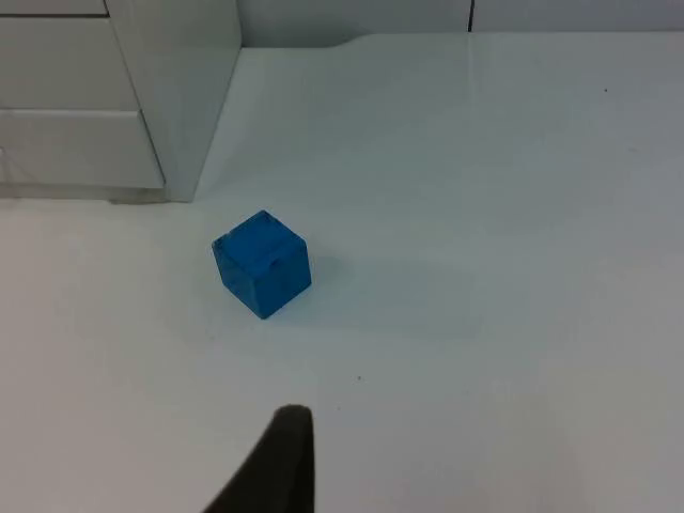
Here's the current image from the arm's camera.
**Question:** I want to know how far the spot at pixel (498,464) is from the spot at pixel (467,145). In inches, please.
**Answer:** 12.1

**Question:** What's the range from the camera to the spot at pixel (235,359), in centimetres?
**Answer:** 45.6

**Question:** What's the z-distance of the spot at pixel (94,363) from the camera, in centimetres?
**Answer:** 45.9

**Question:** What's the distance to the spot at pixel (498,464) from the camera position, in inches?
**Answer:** 15.7

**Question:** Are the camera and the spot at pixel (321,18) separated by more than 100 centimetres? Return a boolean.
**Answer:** false

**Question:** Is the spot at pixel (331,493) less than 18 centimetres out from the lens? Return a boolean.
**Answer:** false

